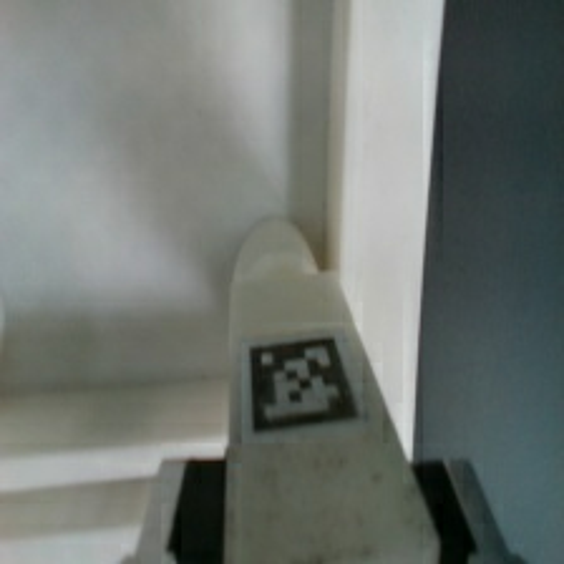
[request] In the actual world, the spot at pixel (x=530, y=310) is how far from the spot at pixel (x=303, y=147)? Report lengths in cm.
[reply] 10.4 cm.
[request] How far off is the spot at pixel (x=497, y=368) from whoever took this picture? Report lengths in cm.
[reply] 17.0 cm.
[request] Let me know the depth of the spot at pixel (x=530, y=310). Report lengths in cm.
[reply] 16.7 cm.
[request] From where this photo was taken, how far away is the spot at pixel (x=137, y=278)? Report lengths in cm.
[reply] 14.8 cm.
